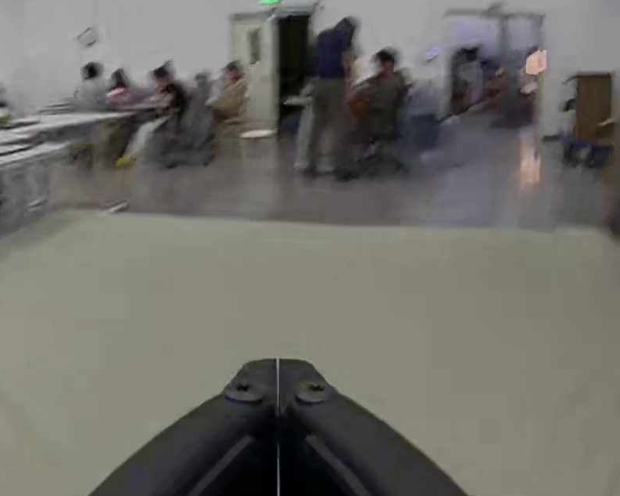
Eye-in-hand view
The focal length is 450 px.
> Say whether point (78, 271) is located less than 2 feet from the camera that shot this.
No.
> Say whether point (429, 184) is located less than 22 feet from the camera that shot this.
Yes.
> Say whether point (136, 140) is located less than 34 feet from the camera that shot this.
Yes.
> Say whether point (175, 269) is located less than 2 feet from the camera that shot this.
No.
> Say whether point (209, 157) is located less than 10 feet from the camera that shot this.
No.
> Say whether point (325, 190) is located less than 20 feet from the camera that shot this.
Yes.
